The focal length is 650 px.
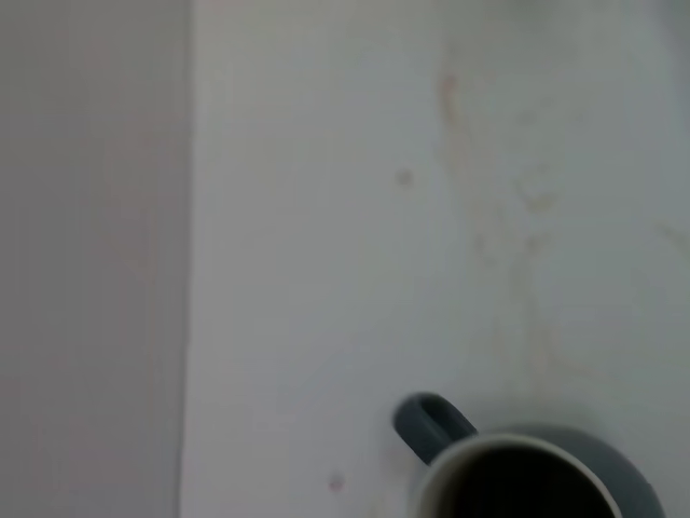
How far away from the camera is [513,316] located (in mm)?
345

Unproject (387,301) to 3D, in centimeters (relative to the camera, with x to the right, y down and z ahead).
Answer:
(2.9, 2.3, 38.3)

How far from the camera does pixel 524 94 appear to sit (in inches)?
14.66

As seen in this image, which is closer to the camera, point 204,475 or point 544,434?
point 544,434

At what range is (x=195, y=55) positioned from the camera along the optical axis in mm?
519

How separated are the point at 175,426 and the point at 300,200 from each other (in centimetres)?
16.9

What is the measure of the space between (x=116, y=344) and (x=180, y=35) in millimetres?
255

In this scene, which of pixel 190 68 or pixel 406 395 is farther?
pixel 190 68

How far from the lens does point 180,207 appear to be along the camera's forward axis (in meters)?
0.47

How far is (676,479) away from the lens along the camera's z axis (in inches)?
11.46

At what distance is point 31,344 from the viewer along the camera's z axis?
34.9 centimetres

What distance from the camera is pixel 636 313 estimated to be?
31.6 centimetres

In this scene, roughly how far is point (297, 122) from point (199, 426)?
0.21 metres

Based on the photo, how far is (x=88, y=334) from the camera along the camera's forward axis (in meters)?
0.38

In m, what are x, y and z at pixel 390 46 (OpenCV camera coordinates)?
(0.034, -0.139, 0.427)

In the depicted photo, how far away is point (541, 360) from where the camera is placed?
332 mm

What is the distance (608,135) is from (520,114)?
50 millimetres

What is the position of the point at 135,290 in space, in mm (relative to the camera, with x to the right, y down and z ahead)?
(-129, 18, 421)

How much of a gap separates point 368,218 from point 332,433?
0.426 ft

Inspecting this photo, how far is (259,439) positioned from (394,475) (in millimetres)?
92

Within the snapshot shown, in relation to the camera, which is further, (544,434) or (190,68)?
(190,68)
